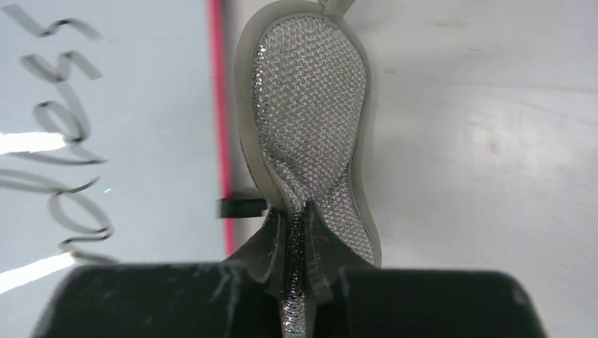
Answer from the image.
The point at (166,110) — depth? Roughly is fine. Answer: 0.26 m.
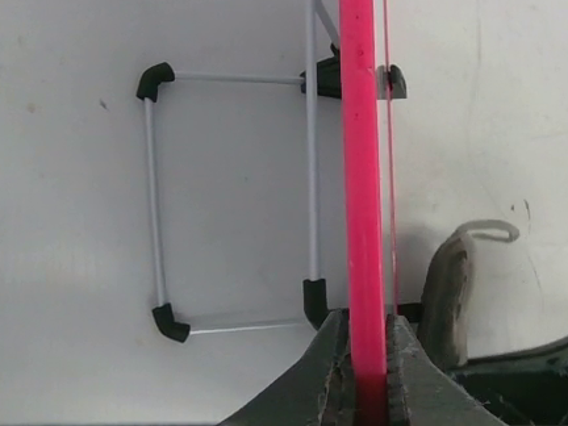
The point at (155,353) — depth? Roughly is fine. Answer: 0.32 m.
